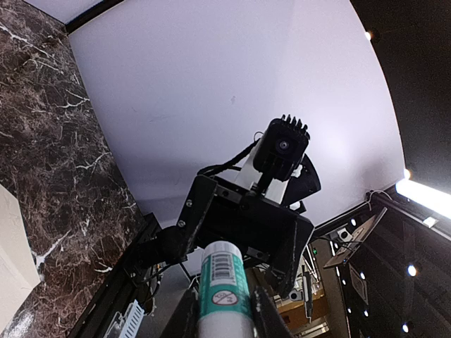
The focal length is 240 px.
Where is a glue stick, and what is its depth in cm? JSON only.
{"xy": [226, 315], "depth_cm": 7.3}
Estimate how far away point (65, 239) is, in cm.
35.0
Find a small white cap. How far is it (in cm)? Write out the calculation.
Pixel: (221, 246)
Edges: (204, 251), (239, 250)
Size in the image = sqrt((239 - 204)**2 + (251 - 250)**2) = 35 px
True size ~ 1.9 cm
Depth = focal length * true size / size in the image = 240 * 1.9 / 35 = 13.0 cm
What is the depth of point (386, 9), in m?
1.780
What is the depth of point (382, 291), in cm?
335.6
